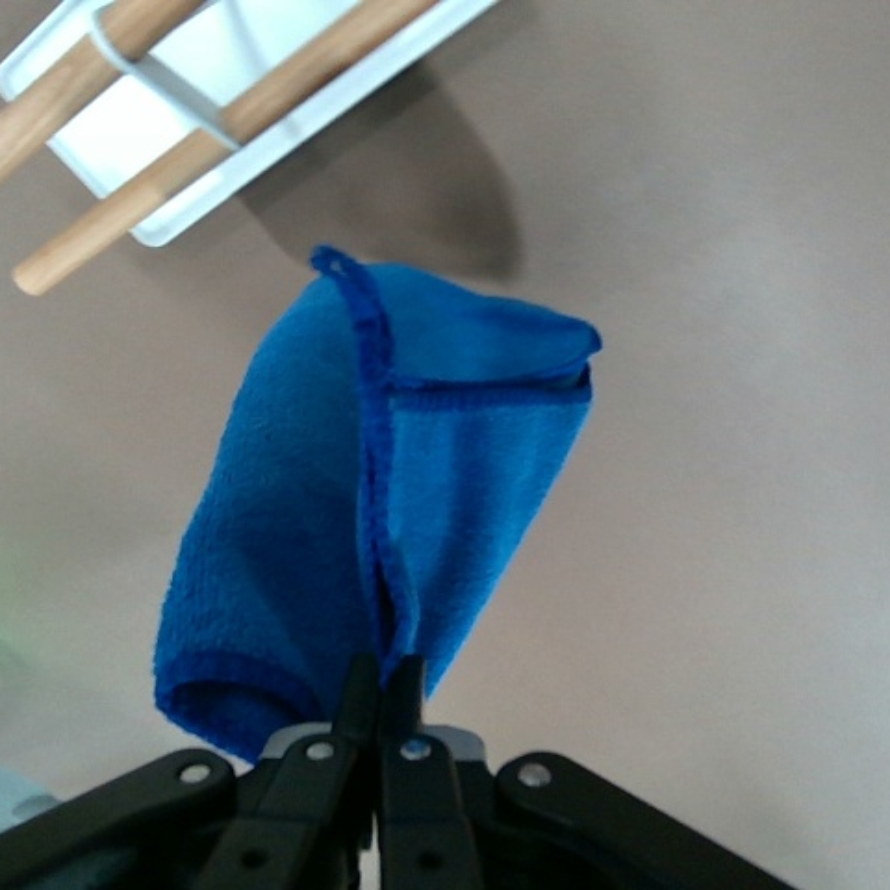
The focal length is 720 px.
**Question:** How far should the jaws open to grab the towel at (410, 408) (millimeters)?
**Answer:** 101 millimeters

